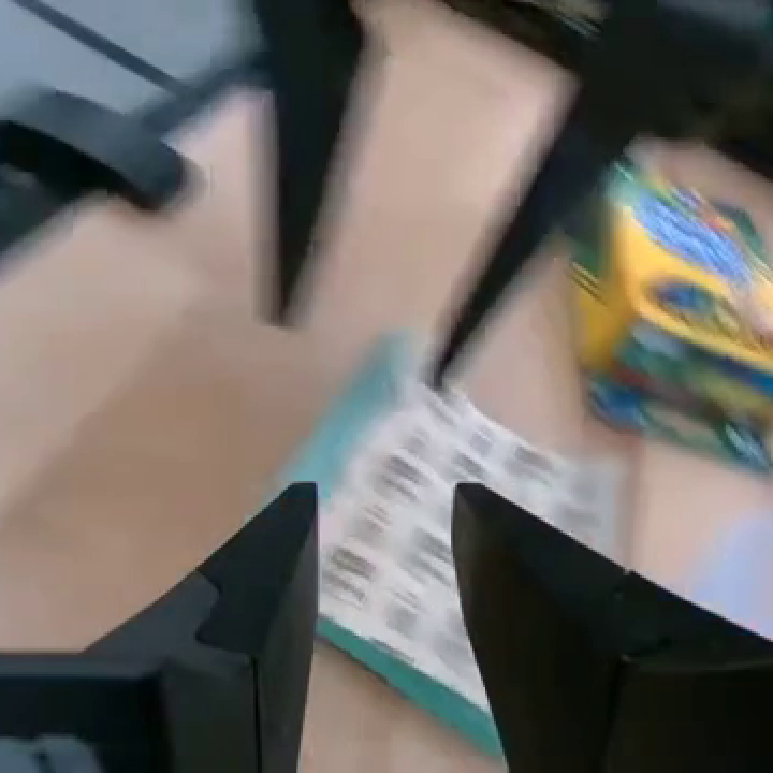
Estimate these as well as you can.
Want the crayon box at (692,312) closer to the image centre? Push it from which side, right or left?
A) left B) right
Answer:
B)
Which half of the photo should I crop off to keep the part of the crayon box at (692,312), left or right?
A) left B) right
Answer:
A)
